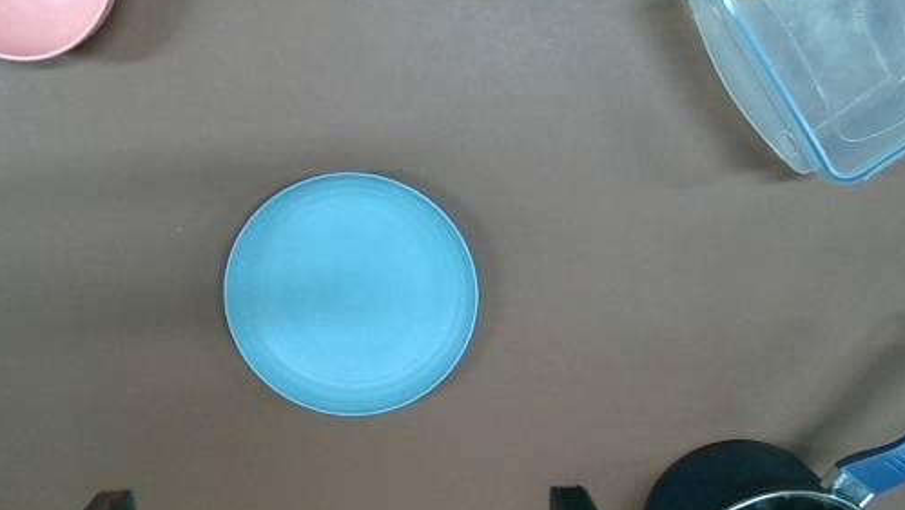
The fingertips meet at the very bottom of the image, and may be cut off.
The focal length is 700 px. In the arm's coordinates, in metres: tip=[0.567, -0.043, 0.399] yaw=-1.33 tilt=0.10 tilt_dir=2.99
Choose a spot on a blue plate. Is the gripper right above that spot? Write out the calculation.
Blue plate: at (349, 285)
Where the gripper would land: (393, 211)
Gap right in the picture ≈ -0.037 m
Gap up in the picture ≈ -0.061 m
Picture right, in the arm's axes = (cos(yaw), sin(yaw)) = (cos(-1.33), sin(-1.33)) = (0.238, -0.971)
Picture up, in the arm's axes = (-sin(yaw), cos(yaw)) = (0.971, 0.238)
Move = gap right × picture right + gap up × picture up = -0.037 × (0.238, -0.971) + (-0.061) × (0.971, 0.238) = (-0.068, 0.021) m
Target = tip + move = (0.567, -0.043) + (-0.068, 0.021) = (0.499, -0.022) m
Length of the move = √((-0.068)² + 0.021²) = 0.071 m
Lined up (within 0.02 m)? 0.071 ≥ 0.02, so no
